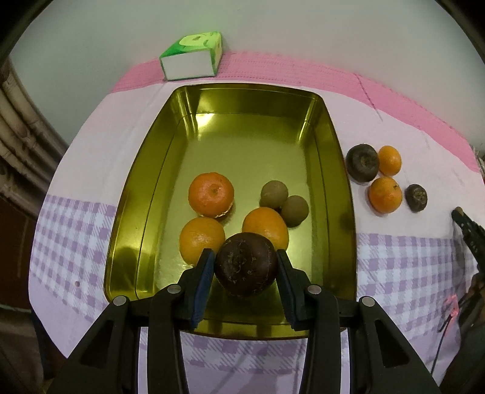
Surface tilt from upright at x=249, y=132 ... 89 degrees
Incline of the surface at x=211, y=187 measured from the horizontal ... 16 degrees
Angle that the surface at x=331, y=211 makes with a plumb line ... 1 degree
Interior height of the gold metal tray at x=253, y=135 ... 1.7 inches
